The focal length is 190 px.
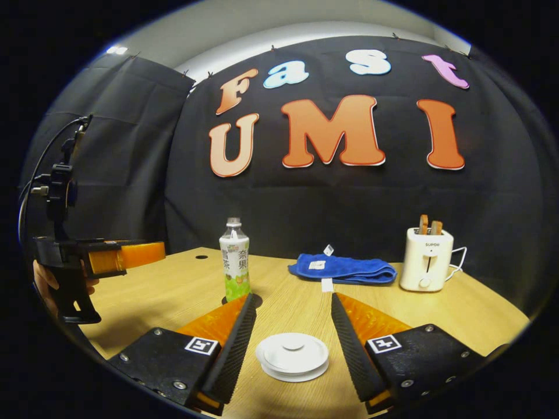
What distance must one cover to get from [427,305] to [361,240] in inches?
13.75

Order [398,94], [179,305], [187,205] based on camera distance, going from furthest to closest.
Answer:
[187,205] → [398,94] → [179,305]

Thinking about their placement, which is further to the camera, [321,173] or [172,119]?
[172,119]

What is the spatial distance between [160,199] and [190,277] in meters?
0.647

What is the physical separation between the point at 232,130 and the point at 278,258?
0.684m

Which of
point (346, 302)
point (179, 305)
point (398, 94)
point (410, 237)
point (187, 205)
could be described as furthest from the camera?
point (187, 205)

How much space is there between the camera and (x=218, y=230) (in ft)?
2.713

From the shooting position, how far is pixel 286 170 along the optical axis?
66.7cm

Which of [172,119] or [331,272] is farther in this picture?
[172,119]

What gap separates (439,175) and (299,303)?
585 mm

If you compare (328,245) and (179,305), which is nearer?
(179,305)

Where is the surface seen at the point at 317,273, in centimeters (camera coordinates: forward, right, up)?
(48.8, 10.4, -20.5)

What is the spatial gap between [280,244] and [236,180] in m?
0.355

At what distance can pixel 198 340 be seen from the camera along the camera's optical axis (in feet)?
0.220

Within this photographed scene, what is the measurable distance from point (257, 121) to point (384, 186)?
1.938 ft

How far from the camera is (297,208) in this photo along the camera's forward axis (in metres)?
0.664

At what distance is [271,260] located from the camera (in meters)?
0.682

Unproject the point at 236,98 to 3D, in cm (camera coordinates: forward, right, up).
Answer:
(80.8, -23.7, 67.2)

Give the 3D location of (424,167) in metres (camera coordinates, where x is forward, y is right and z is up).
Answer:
(0.442, 0.453, 0.155)

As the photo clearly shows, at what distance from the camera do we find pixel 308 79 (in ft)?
2.036

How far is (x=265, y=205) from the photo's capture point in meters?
0.717

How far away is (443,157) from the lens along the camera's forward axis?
1.294 feet

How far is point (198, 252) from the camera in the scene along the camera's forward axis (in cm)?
78.1
